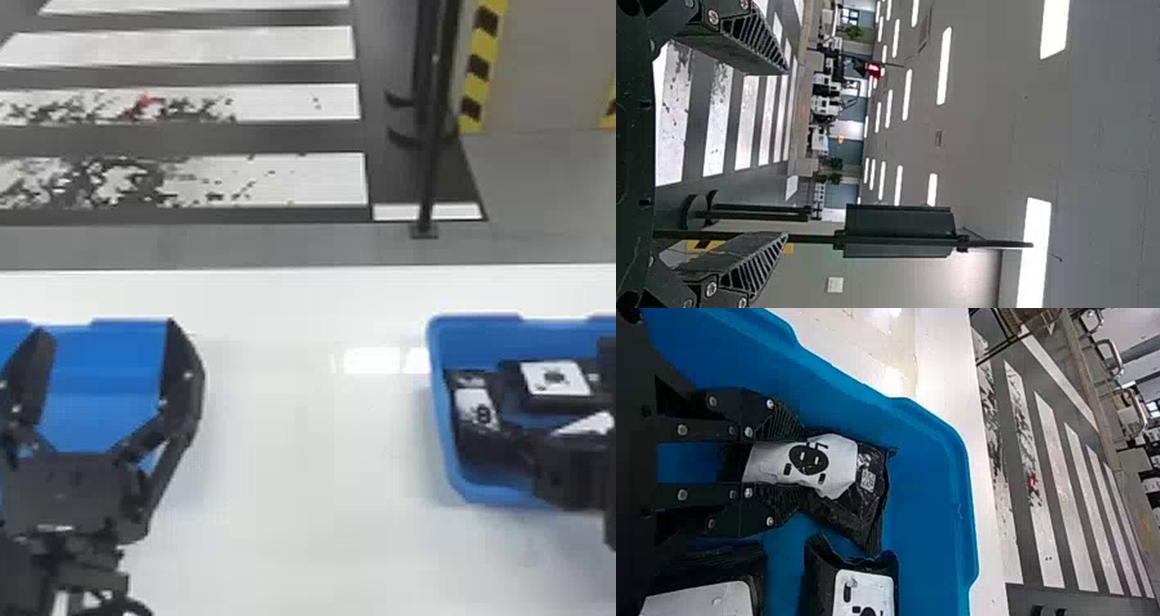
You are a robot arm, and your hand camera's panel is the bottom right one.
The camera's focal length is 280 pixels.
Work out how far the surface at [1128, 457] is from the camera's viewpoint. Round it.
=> I'd say 4.8 m.
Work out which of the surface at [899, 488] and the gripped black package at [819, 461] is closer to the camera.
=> The gripped black package at [819, 461] is closer to the camera.
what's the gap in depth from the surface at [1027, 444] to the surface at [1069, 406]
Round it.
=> About 1.3 m.
